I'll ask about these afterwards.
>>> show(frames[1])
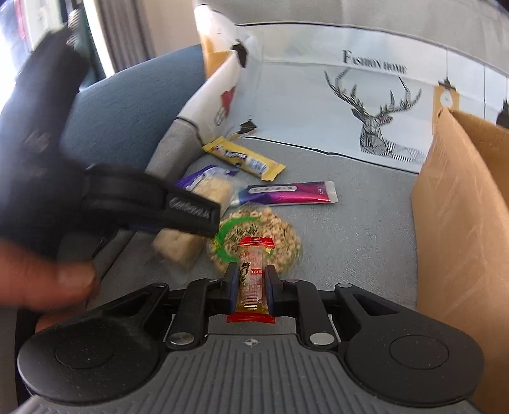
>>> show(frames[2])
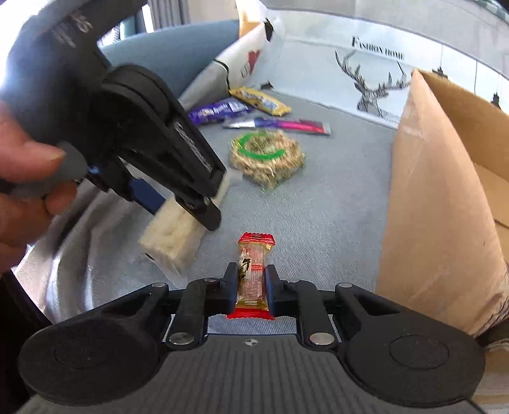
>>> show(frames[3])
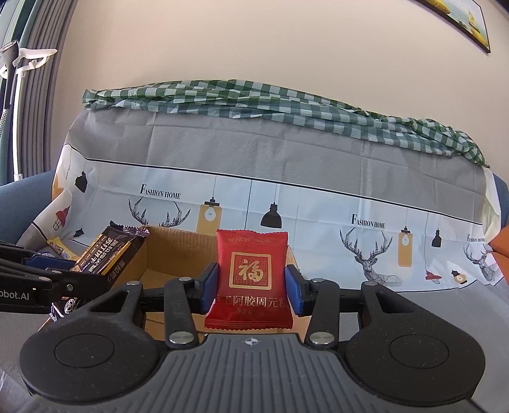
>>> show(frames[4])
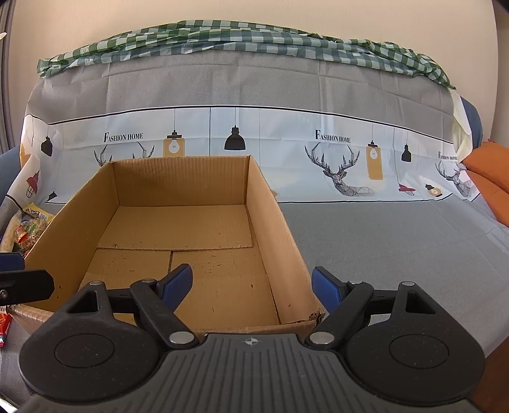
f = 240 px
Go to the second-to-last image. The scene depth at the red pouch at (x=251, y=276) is 0.137 m.
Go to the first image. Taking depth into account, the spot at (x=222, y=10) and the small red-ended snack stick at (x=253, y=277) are 0.510 m apart.
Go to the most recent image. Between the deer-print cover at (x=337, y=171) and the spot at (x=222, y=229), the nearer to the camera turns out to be the spot at (x=222, y=229).
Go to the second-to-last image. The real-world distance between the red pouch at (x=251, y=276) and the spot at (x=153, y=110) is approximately 0.653 m.
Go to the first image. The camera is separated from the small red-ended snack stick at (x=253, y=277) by 0.137 m.
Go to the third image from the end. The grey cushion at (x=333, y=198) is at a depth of 0.241 m.
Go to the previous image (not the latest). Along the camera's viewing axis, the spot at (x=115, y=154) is 0.624 m out.
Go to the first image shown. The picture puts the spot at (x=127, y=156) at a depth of 0.226 m.
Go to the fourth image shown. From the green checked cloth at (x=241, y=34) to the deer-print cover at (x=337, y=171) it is 0.501 m.
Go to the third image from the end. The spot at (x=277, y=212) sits 0.229 m from the camera.
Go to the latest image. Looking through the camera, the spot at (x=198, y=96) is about 0.582 m away.
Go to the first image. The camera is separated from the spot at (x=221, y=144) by 0.336 m.
